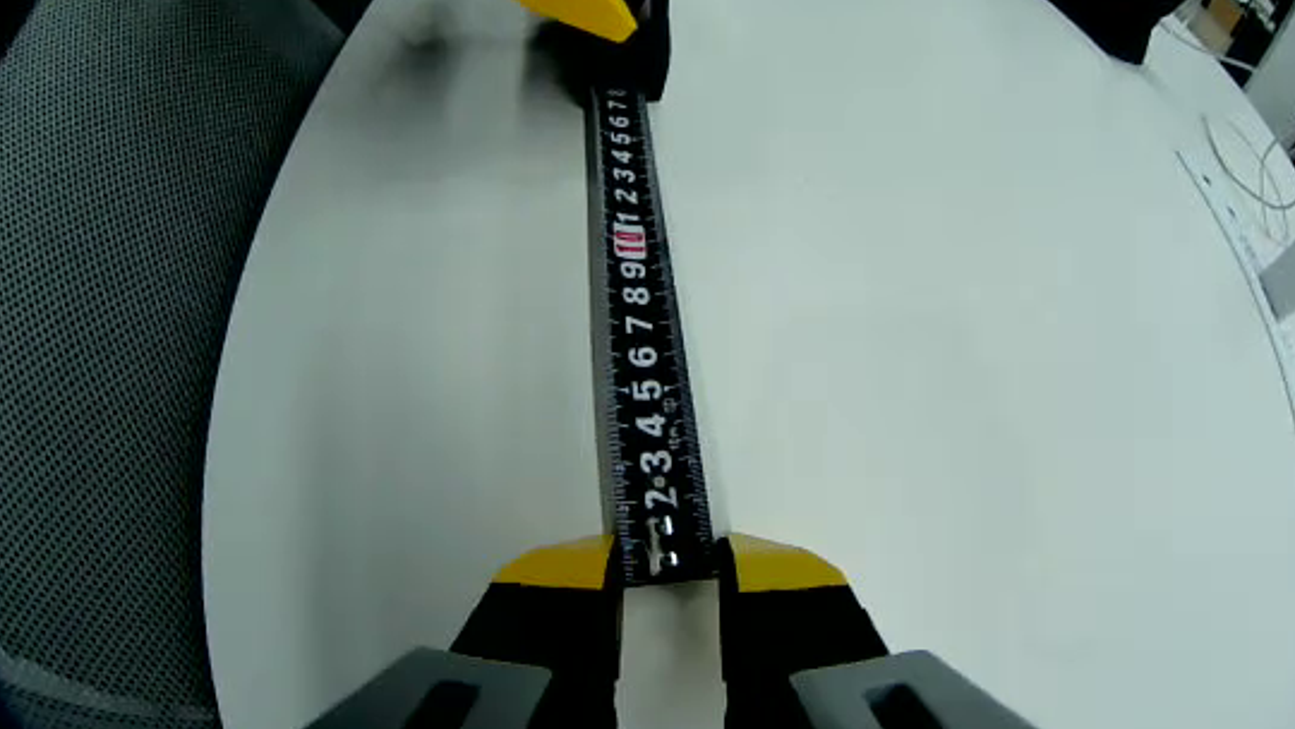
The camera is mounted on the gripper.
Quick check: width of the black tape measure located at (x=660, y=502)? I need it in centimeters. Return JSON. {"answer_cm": 2.4}
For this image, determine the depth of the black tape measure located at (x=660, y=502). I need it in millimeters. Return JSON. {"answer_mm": 119}
